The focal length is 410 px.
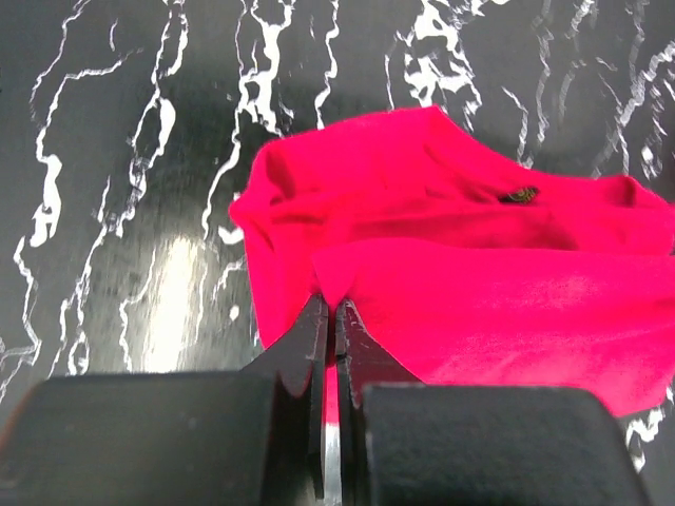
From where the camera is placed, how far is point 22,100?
23.4 cm

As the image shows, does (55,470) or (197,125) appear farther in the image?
(197,125)

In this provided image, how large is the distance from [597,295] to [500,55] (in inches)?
6.60

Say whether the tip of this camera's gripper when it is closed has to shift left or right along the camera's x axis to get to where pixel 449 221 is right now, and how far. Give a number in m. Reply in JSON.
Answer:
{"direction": "right", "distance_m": 0.067}

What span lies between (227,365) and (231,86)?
171 millimetres

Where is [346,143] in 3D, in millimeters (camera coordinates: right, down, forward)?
(4, -66, 240)

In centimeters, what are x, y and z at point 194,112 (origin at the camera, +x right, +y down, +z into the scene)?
(-8.6, -8.7, 24.4)

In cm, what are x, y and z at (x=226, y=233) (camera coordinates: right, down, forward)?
(-6.9, -1.4, 25.2)

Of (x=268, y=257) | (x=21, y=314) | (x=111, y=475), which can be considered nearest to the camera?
(x=111, y=475)

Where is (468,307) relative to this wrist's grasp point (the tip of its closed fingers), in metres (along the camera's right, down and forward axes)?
(0.056, 0.002, 0.023)

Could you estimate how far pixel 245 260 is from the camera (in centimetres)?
25.4

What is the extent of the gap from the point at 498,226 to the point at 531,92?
0.318ft

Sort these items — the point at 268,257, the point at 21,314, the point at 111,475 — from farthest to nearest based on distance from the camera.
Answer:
the point at 21,314 > the point at 268,257 > the point at 111,475

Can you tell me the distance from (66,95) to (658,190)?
385 millimetres

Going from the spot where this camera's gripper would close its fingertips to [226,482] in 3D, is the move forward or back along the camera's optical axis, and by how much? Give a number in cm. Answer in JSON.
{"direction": "back", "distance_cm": 10.5}

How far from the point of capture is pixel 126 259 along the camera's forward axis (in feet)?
0.809

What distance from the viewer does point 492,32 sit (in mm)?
261

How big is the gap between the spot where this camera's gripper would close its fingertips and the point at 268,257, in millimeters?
81

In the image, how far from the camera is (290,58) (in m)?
0.248

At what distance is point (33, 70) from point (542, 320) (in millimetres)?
303

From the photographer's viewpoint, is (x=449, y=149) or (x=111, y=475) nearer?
(x=111, y=475)

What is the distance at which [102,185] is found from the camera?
0.242 meters

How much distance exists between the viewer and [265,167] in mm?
227

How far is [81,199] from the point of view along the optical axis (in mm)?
241

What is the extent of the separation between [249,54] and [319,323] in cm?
19.7

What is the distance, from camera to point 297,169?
233 mm

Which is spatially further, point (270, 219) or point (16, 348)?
point (16, 348)
